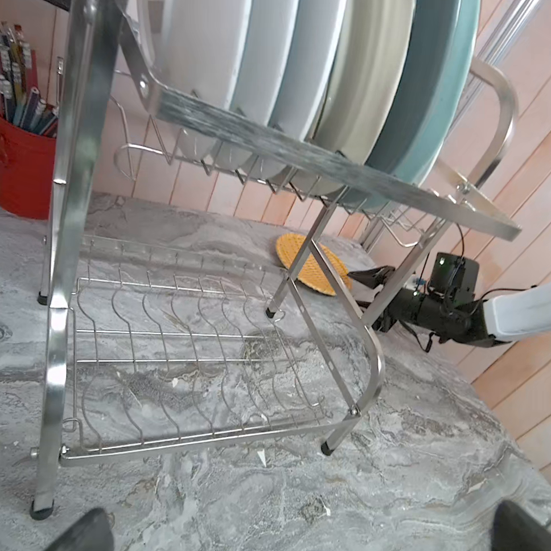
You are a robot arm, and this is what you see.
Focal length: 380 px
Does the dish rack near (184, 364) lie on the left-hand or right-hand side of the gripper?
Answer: In this image, the dish rack sits on the gripper's left.
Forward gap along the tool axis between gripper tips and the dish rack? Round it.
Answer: Counting only the direction the gripper points, the dish rack is ahead of the jaw tips by 34cm.
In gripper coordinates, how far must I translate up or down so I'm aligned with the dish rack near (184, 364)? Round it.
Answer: The up/down offset of the dish rack near (184, 364) from the tool axis, in the gripper's frame, is 19cm down.
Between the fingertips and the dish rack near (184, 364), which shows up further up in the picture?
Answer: The dish rack near (184, 364) is further up in the picture.
